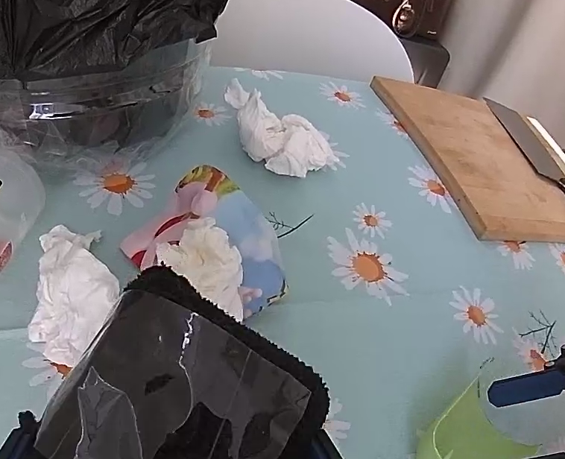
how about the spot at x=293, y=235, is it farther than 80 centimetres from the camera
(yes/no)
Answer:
no
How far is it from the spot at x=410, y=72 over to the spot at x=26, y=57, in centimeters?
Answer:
57.0 centimetres
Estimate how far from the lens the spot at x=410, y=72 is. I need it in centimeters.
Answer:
65.0 centimetres
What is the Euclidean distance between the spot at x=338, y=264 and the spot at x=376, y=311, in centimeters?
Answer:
4.4 centimetres
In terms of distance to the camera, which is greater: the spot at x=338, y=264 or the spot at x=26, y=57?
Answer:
the spot at x=338, y=264
